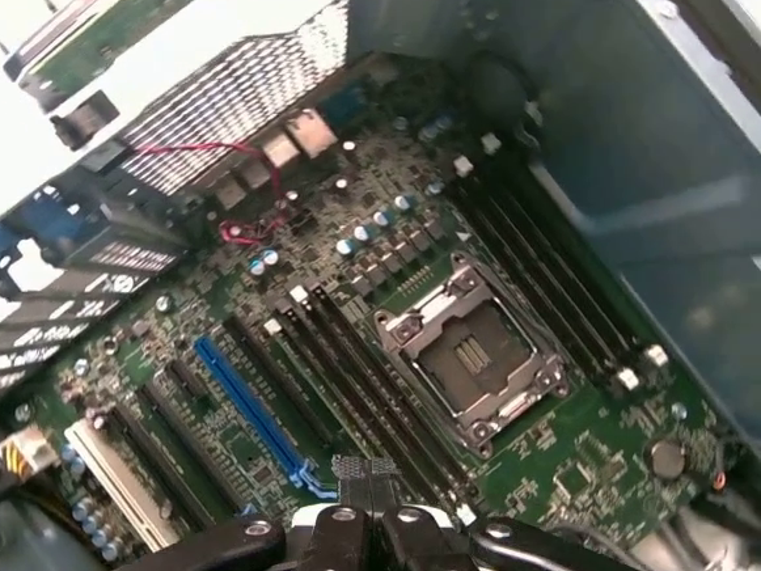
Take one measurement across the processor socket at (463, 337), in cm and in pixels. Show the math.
Physical span: about 8.4 cm
Edge pixels: (429, 294), (522, 412)
Span in the image = sqrt((522 - 429)^2 + (412 - 294)^2) = 150 px
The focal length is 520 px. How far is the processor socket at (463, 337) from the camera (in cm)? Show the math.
Distance = focal length * physical span / span in the image = 520 * 8.4 / 150 = 29.1 cm
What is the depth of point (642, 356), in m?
0.281
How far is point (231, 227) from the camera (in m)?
0.294
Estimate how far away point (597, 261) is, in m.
0.296
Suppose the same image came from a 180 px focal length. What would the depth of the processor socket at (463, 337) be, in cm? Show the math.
Distance = focal length * physical span / span in the image = 180 * 8.4 / 150 = 10.1 cm
